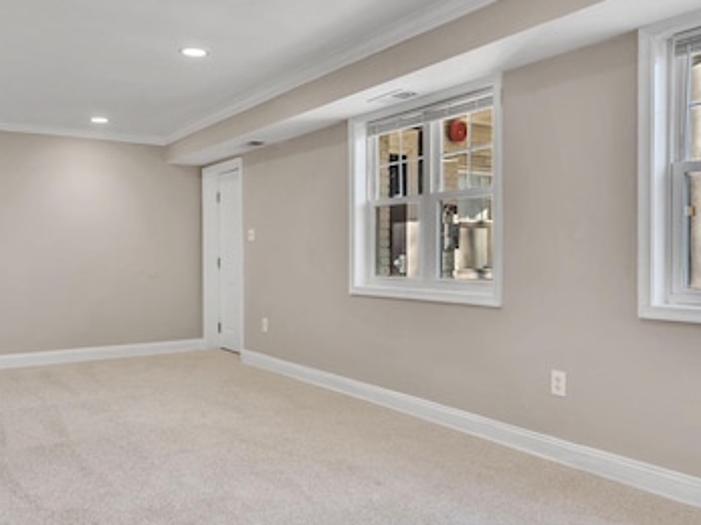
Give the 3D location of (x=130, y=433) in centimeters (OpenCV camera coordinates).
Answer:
(-134, 103, 363)

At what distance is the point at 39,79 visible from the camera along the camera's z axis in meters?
4.27

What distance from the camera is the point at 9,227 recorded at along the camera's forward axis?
5628mm

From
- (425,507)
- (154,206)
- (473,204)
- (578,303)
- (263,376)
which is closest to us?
(425,507)

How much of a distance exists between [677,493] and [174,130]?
203 inches

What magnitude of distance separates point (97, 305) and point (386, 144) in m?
3.49

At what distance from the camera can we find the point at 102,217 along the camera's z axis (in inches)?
244

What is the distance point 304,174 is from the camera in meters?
5.29

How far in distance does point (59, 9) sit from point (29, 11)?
6.6 inches

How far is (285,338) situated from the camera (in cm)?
550

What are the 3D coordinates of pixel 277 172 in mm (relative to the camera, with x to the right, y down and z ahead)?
(-682, -819, 5601)

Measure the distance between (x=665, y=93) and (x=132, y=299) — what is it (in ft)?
17.1

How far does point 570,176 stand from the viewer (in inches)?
131

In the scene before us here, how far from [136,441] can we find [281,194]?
272 cm

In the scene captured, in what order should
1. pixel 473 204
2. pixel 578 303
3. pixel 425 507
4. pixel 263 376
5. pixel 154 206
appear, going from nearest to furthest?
pixel 425 507 < pixel 578 303 < pixel 473 204 < pixel 263 376 < pixel 154 206

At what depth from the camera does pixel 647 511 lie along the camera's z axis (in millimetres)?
2776

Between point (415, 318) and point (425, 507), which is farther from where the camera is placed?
point (415, 318)

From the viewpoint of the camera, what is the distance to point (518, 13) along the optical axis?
2988 millimetres

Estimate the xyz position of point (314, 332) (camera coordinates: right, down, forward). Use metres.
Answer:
(-0.32, 0.58, 5.17)

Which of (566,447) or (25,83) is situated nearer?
(566,447)

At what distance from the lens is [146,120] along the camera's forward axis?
18.6ft

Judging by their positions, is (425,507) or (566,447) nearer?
(425,507)

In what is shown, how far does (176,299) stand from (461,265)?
372 centimetres
